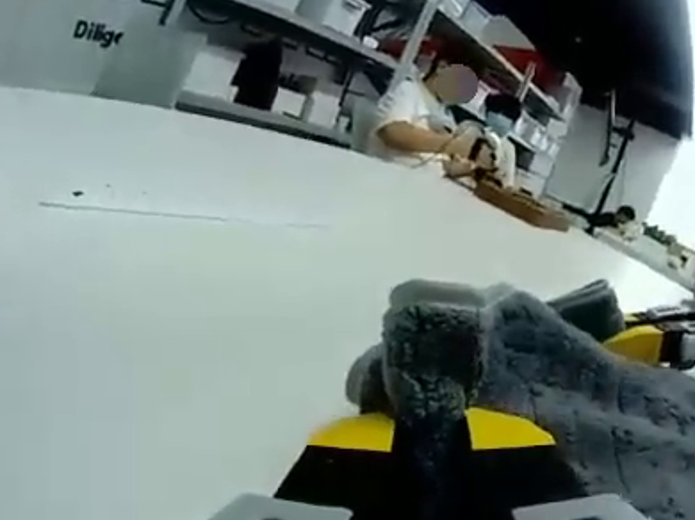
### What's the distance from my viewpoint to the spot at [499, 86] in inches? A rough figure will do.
139 in

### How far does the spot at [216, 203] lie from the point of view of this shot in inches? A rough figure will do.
13 in

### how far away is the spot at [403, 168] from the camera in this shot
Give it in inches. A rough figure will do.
46 in

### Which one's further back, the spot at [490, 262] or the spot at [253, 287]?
the spot at [490, 262]

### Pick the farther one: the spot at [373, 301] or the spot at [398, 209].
the spot at [398, 209]

